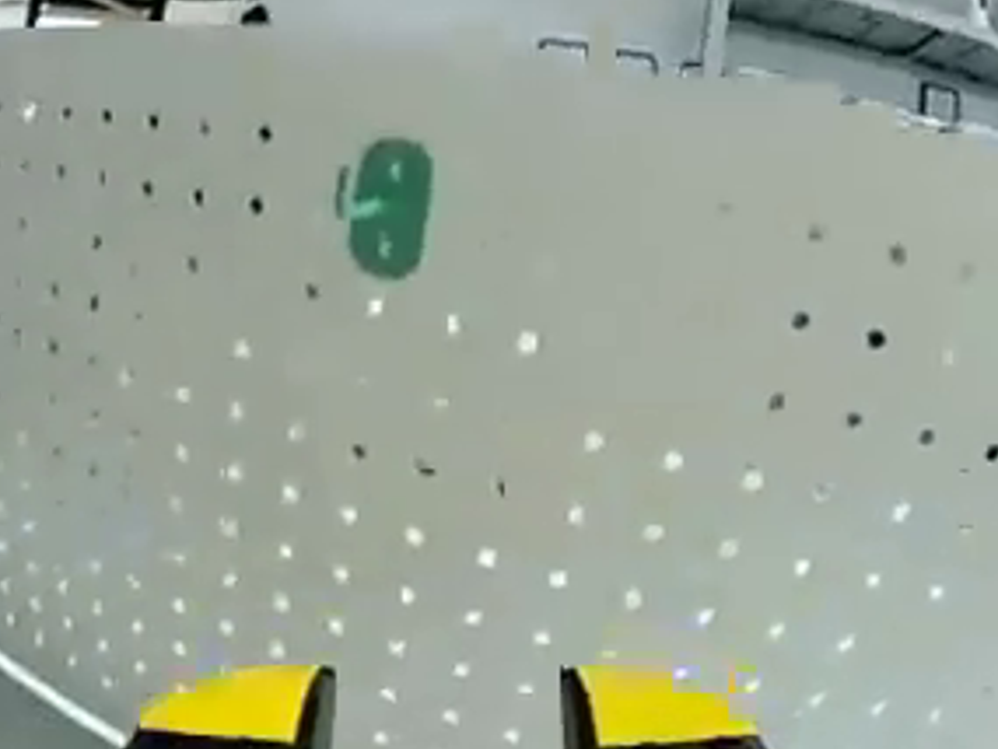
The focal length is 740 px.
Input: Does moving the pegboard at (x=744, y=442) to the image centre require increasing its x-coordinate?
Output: No
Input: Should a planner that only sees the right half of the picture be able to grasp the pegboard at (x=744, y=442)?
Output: Yes
